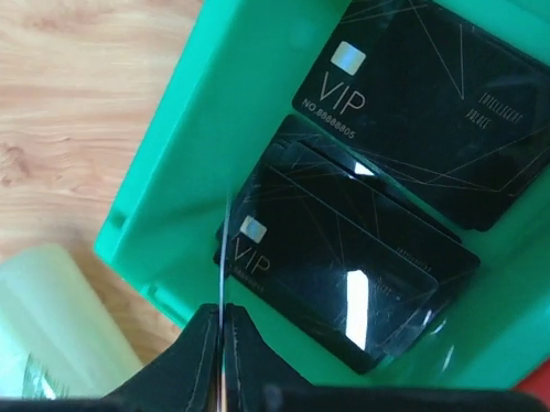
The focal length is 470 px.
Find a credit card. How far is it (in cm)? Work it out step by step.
Position in the image: (454, 115)
Endpoints: (331, 36), (544, 169)
Span in the image = √((544 − 331)² + (169 − 36)²) = 251 px
Actual span ≈ 9.0 cm
Depth = focal length × actual span / span in the image = 470 × 9.0 / 251 = 16.9 cm
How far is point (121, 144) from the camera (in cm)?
24.8
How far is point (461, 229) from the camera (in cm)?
17.7
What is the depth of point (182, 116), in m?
0.14
